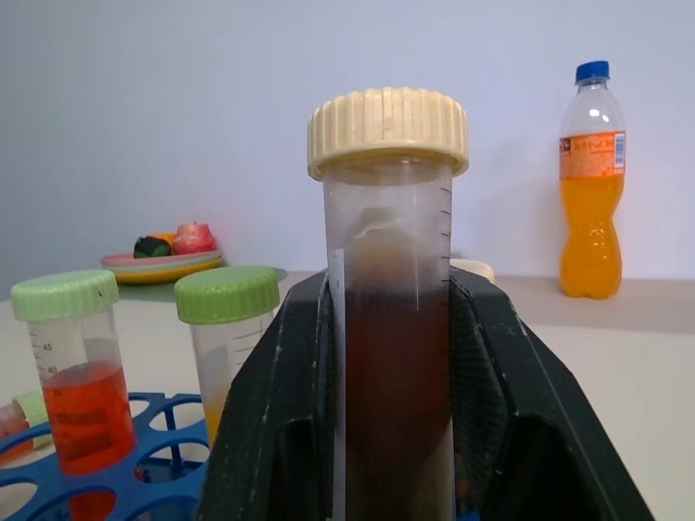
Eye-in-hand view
Between the point at (x=325, y=183) and the point at (x=135, y=56), the one that comes first in depth is the point at (x=325, y=183).
The camera sees the point at (x=77, y=469) at a depth of 16.1cm.
Weighing the point at (x=560, y=150) against the point at (x=135, y=59) for camera distance, the nearer is the point at (x=560, y=150).
The point at (x=187, y=502) appears at a camera distance of 14.5cm.
The point at (x=141, y=487) lies at roughly 15.0cm from the camera.
Going straight from the point at (x=141, y=487) to the point at (x=135, y=59) covers 85.8cm.
